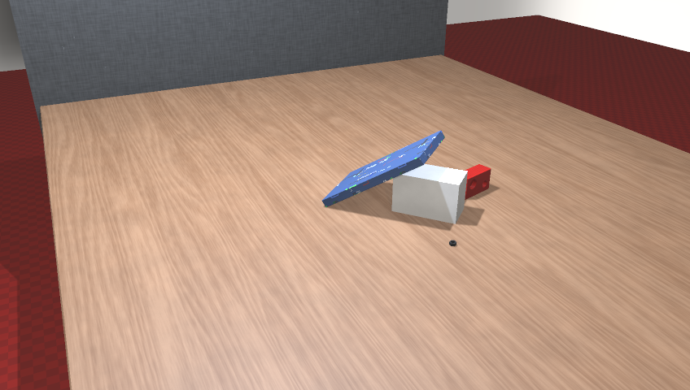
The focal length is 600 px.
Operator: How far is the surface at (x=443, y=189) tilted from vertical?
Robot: 0°
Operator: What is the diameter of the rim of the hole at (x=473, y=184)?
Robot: 0.7 in
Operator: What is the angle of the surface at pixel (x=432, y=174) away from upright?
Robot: 90°
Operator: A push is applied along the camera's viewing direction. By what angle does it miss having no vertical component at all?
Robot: 27°
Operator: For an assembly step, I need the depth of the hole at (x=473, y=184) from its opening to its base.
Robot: 0.3 in
